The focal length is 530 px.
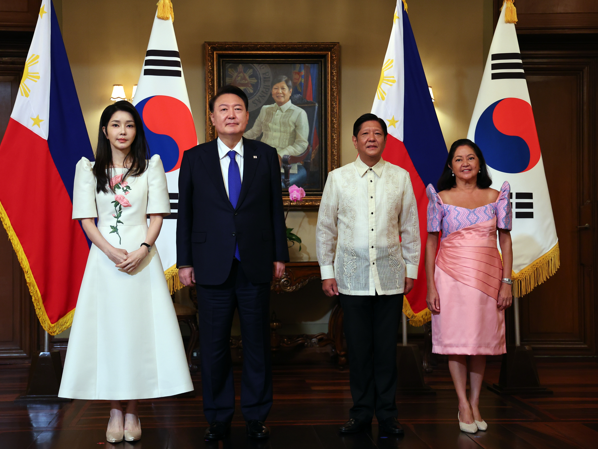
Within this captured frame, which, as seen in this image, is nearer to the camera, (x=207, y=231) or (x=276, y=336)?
(x=207, y=231)

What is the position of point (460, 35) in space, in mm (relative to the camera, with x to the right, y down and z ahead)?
(1400, -1636, 4628)

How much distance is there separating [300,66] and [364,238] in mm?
2448

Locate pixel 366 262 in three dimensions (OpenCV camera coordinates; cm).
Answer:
(32, 18, 250)

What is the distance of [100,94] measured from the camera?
4343mm

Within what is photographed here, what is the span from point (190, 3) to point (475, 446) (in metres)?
3.89

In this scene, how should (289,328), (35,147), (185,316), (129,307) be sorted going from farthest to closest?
(289,328) > (185,316) > (35,147) > (129,307)

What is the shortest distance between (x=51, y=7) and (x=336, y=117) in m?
2.28

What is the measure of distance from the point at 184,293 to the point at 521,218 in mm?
2669

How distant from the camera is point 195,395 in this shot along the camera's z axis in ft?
11.0

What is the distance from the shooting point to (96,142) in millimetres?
4342

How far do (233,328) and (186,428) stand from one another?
1923mm

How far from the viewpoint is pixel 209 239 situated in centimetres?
238

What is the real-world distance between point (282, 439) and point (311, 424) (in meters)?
0.30

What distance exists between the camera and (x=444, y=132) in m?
4.60

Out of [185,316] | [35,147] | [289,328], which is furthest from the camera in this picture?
[289,328]

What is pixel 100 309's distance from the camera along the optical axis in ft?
7.67

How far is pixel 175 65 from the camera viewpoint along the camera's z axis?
11.7 feet

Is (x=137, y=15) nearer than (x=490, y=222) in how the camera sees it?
No

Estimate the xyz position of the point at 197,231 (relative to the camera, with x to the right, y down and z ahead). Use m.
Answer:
(-0.46, 0.03, 2.40)

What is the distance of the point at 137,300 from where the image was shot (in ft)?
7.69

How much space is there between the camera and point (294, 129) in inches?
177

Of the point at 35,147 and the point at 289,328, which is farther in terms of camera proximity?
the point at 289,328
